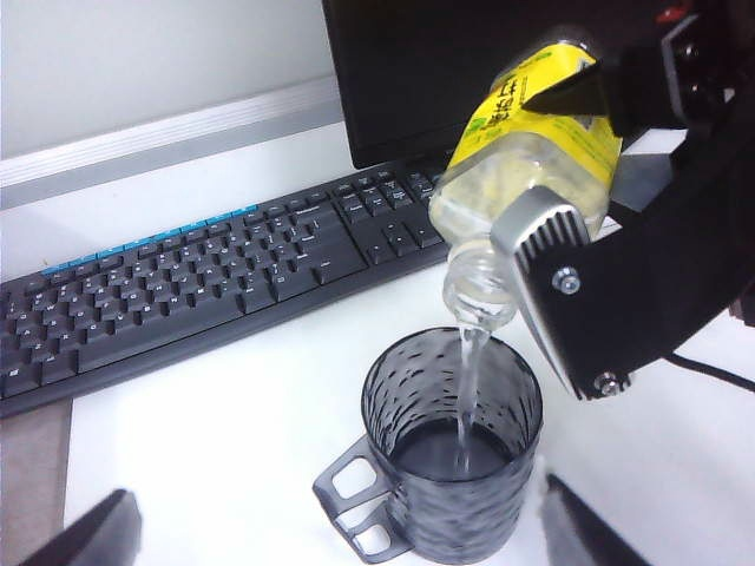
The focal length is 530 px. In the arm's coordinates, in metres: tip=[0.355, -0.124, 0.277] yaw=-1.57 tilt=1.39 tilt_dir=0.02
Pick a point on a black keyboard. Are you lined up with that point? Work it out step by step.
Black keyboard: pixel (201, 277)
Where the gripper would land if lowered vertically: below the picture
Offset right in the picture ≈ -0.156 m
Offset up in the picture ≈ 0.274 m
Picture right, in the arm's axes = (cos(yaw), sin(yaw)) = (cos(-1.57), sin(-1.57)) = (0.001, -1.000)
Picture up, in the arm's axes = (-sin(yaw), cos(yaw)) = (1.000, 0.001)
Move = offset right × picture right + offset up × picture up = -0.156 × (0.001, -1.000) + 0.274 × (1.000, 0.001) = (0.274, 0.156) m
New position = tip + move = (0.355, -0.124) + (0.274, 0.156) = (0.629, 0.032) m
Distance to move = √(0.274² + 0.156²) = 0.315 m
Lined up (within 0.02 m)? 0.315 ≥ 0.02, so no
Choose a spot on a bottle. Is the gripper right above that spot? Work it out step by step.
Bottle: pixel (531, 153)
Where the gripper would land if lowered vertically: below the picture
Offset right in the picture ≈ 0.060 m
Offset up in the picture ≈ 0.131 m
Picture right, in the arm's axes = (cos(yaw), sin(yaw)) = (cos(-1.57), sin(-1.57)) = (0.001, -1.000)
Picture up, in the arm's axes = (-sin(yaw), cos(yaw)) = (1.000, 0.001)
Move = offset right × picture right + offset up × picture up = 0.060 × (0.001, -1.000) + 0.131 × (1.000, 0.001) = (0.131, -0.060) m
New position = tip + move = (0.355, -0.124) + (0.131, -0.060) = (0.486, -0.184) m
Distance to move = √(0.131² + (-0.060)²) = 0.144 m
Lined up (within 0.02 m)? 0.144 ≥ 0.02, so no
